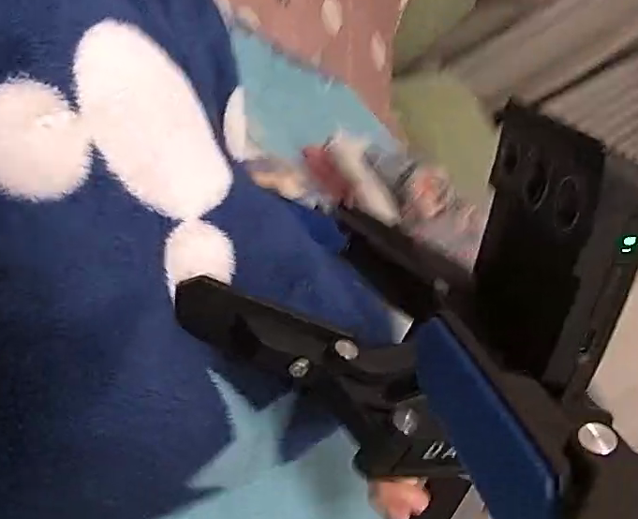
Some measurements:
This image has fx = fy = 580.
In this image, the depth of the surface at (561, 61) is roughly 1.348 m.
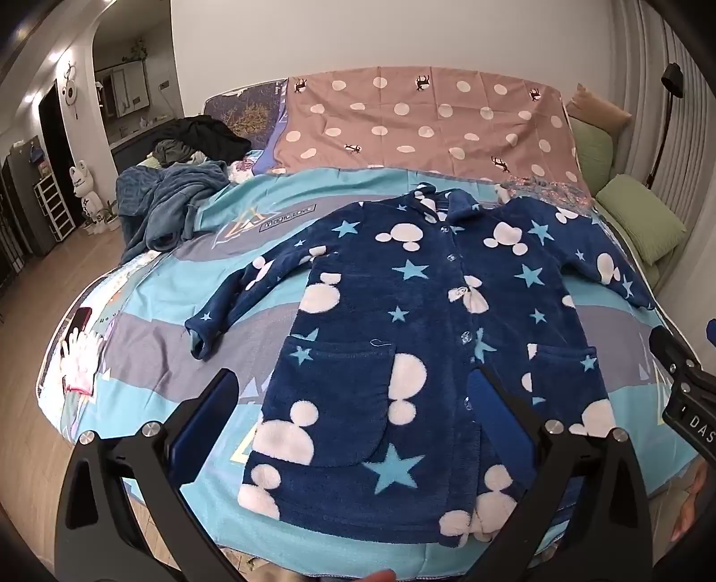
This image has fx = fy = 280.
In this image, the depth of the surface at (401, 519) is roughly 0.163 m.
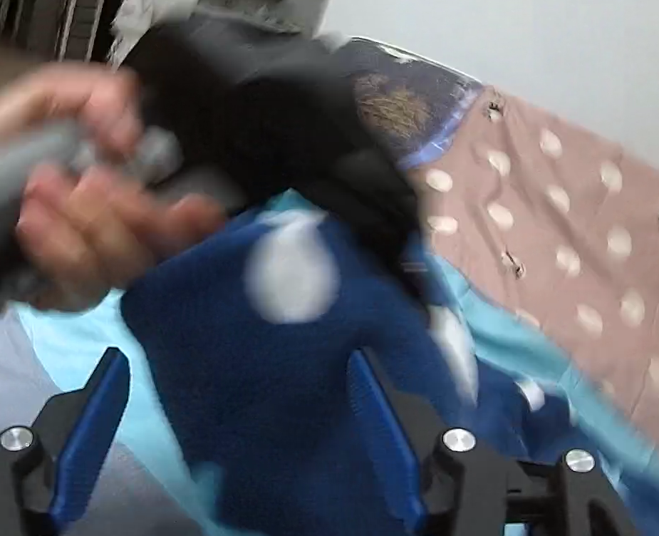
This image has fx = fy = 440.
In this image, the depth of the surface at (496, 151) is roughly 1.041 m.
